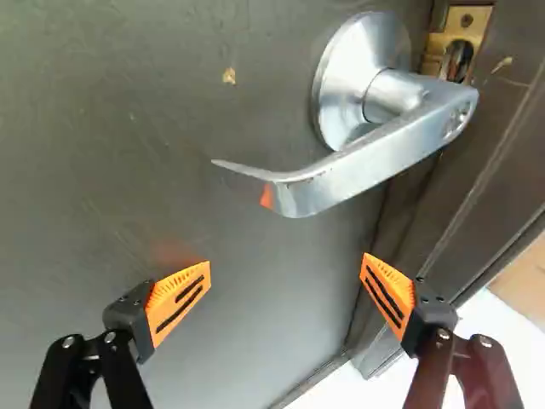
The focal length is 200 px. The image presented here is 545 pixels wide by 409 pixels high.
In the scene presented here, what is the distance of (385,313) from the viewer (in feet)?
0.470

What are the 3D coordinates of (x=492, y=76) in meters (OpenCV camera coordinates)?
(0.134, -0.086, 0.123)

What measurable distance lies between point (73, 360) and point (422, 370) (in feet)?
0.508

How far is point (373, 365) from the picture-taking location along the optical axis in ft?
1.980

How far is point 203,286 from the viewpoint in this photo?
0.163 m

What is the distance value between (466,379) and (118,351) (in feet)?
0.558

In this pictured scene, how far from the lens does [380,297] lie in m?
0.150

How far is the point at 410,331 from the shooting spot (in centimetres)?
11.4

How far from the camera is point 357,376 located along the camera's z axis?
2.550ft

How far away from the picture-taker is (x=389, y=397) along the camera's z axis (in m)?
0.718

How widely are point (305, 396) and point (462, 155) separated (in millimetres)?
950

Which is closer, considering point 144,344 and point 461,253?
point 144,344

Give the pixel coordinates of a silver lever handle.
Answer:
(365,169)

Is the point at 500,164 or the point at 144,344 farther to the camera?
the point at 500,164

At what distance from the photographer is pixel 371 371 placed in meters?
0.653

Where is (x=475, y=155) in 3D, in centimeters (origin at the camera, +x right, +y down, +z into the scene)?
(14.9, -4.3, 15.2)

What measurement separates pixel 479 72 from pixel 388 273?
145 mm

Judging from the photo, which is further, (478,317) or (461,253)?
(478,317)
